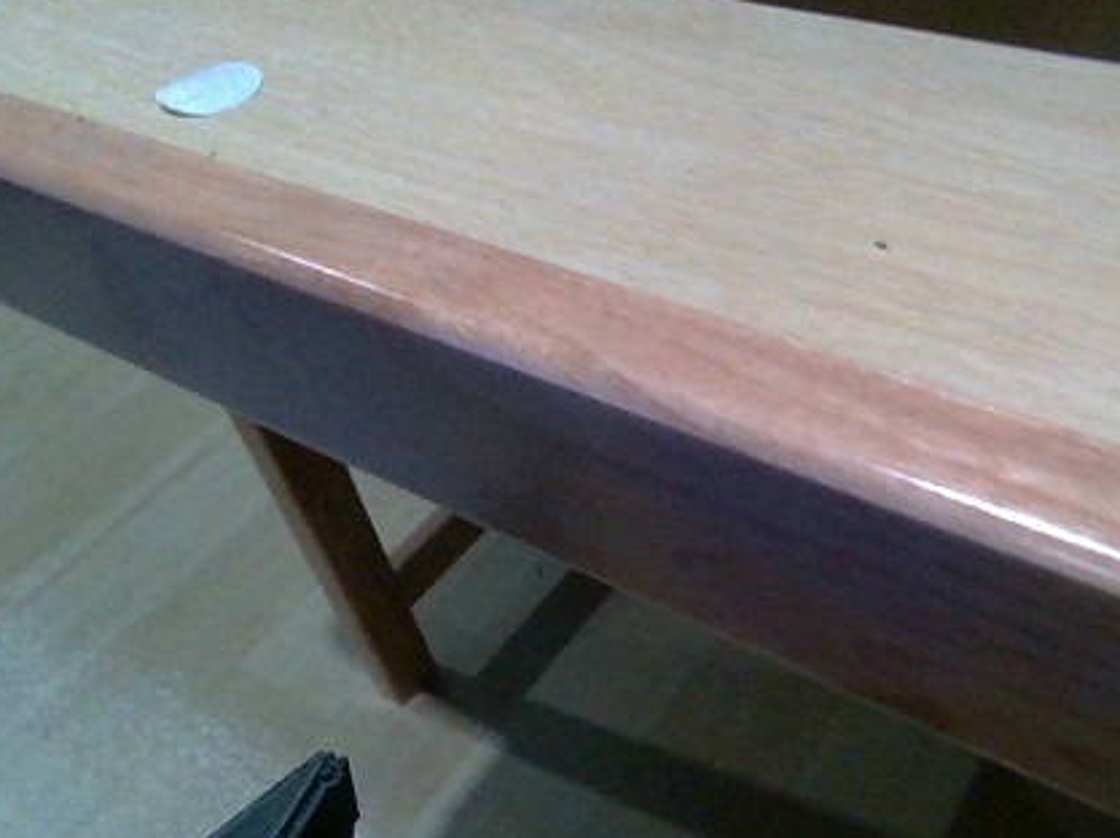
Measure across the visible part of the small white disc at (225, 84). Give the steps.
True size ~ 2.4 cm
Endpoints: (160, 106), (262, 72)
Size in pixels = sqrt((262 - 160)**2 + (106 - 72)**2) = 108 px
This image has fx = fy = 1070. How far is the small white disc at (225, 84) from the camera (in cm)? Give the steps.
Depth = focal length * true size / size in pixels = 1070 * 2.4 / 108 = 23.8 cm
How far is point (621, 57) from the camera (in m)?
0.24
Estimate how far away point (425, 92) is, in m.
0.24
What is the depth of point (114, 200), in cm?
17.3
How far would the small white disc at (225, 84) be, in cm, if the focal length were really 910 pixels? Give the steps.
Depth = focal length * true size / size in pixels = 910 * 2.4 / 108 = 20.2 cm
